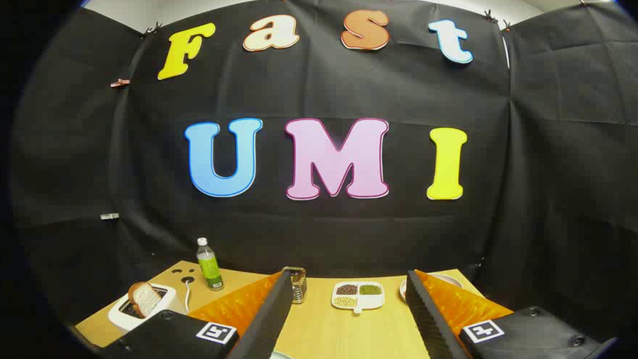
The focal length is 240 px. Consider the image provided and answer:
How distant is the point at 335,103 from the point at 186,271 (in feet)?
3.201

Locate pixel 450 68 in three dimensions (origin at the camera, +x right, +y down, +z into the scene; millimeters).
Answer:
(552, -566, 807)

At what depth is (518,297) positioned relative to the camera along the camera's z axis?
68.9 cm

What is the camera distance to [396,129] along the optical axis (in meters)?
0.827

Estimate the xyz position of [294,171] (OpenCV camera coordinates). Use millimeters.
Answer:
(-90, -33, 848)

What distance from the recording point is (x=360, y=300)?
2.001 feet

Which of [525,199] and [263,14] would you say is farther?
[263,14]

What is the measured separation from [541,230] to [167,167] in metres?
1.669

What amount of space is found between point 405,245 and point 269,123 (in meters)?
0.744

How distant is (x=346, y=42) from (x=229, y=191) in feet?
2.739

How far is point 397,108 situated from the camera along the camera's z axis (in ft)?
2.708

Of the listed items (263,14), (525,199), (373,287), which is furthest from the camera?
(263,14)

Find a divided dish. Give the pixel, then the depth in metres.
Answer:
[357,296], 0.636 metres

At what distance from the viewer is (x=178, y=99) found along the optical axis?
0.863m

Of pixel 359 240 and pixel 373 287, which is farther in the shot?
pixel 359 240

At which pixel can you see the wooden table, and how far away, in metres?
[333, 344], 0.434 metres

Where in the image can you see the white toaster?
[131, 318]

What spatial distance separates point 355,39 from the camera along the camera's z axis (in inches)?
32.45

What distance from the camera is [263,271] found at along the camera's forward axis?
34.76 inches

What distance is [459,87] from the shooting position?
2.660ft
